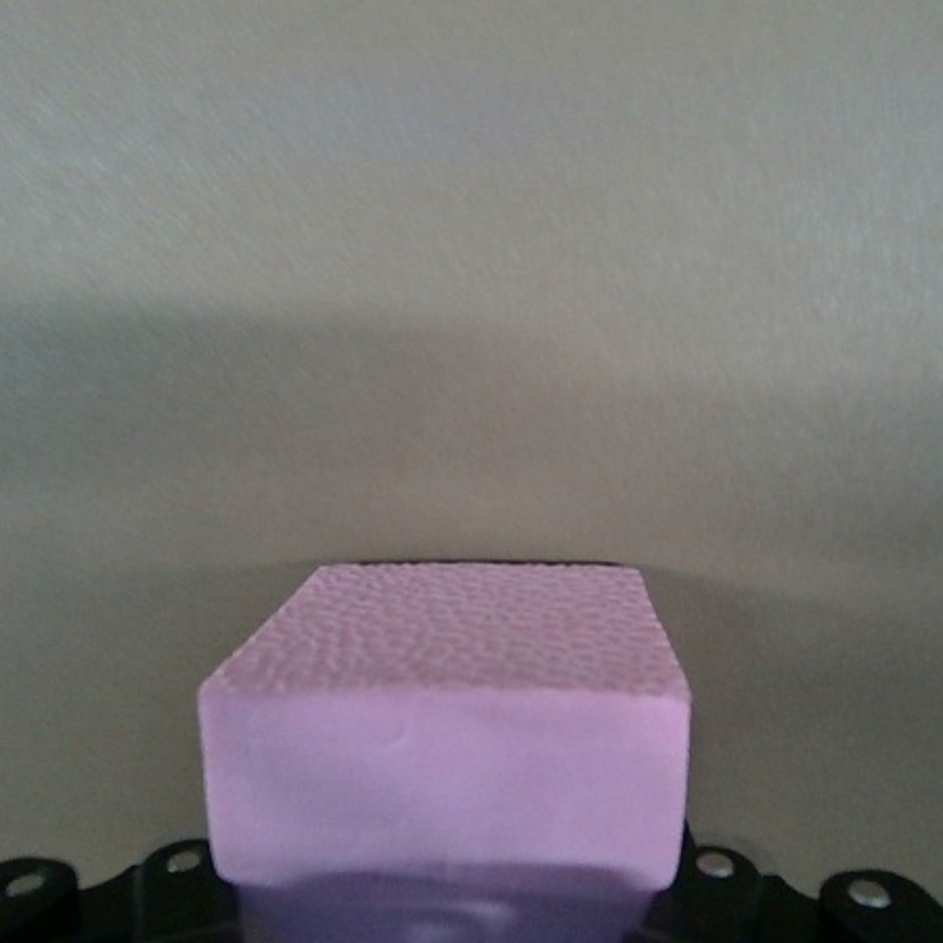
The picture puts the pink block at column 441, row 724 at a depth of 98 millimeters.
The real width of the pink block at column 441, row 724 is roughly 59 millimeters.
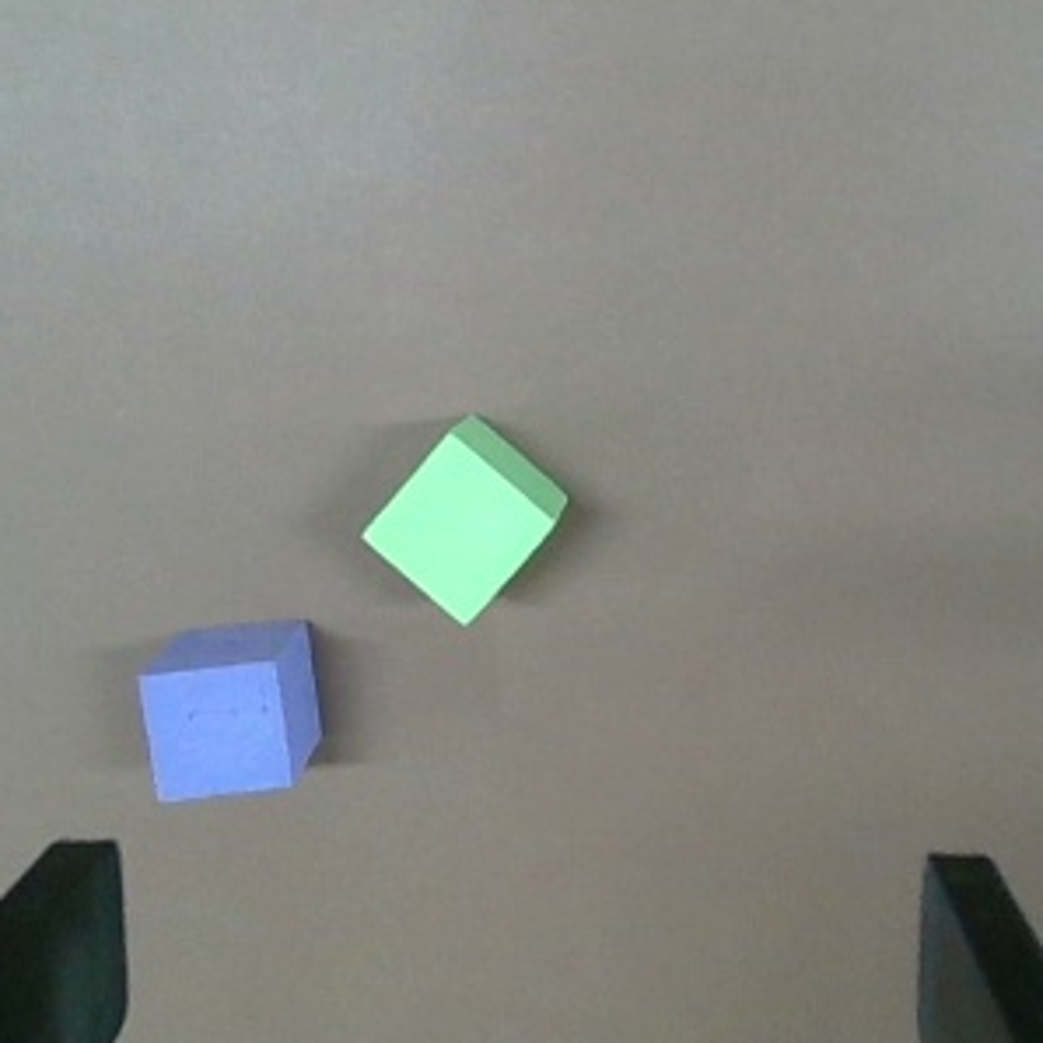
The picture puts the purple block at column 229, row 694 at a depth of 593 millimeters.
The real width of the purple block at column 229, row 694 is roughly 77 millimeters.
